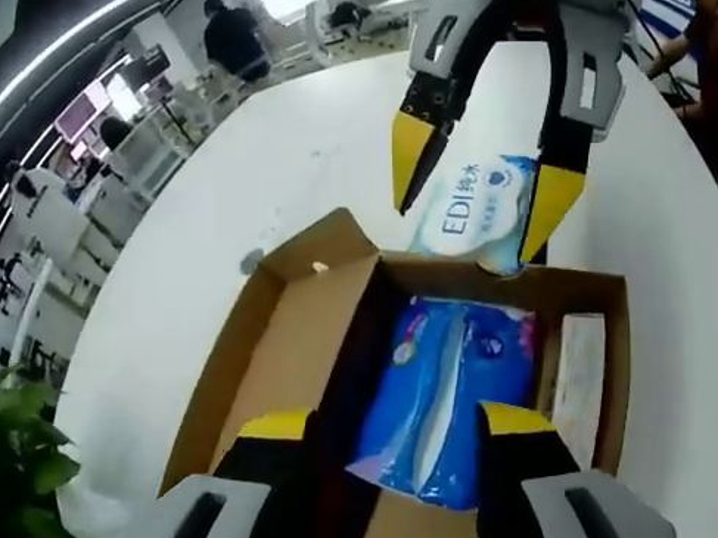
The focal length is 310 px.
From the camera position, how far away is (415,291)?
0.209 metres

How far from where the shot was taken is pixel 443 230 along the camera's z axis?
0.226m

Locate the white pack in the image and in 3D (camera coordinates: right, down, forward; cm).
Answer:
(485,214), at (9.2, -4.1, 21.4)

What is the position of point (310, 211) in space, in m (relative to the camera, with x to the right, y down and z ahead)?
(-0.064, -0.075, 0.403)

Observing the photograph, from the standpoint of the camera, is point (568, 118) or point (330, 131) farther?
point (330, 131)

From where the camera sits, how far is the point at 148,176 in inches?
75.88

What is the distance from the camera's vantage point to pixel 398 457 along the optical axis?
153 mm

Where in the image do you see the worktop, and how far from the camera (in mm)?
(272, 180), 497 mm

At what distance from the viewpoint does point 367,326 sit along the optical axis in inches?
7.48

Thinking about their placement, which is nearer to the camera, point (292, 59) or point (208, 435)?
point (208, 435)

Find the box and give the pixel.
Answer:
(289, 375)

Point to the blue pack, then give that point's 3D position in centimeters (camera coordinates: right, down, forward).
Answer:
(453, 392), at (5.2, 7.0, 16.1)

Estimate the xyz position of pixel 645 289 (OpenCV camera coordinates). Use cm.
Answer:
(24.4, 1.7, 18.4)

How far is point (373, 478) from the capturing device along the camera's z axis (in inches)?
6.03

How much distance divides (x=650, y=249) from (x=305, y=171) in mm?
467

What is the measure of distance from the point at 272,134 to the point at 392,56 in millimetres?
383

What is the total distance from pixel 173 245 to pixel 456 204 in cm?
52.6

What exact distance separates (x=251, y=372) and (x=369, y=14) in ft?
14.821

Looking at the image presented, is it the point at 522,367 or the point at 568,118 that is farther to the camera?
the point at 522,367

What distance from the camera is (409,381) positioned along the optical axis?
176 millimetres

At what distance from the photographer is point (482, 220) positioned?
0.213 meters
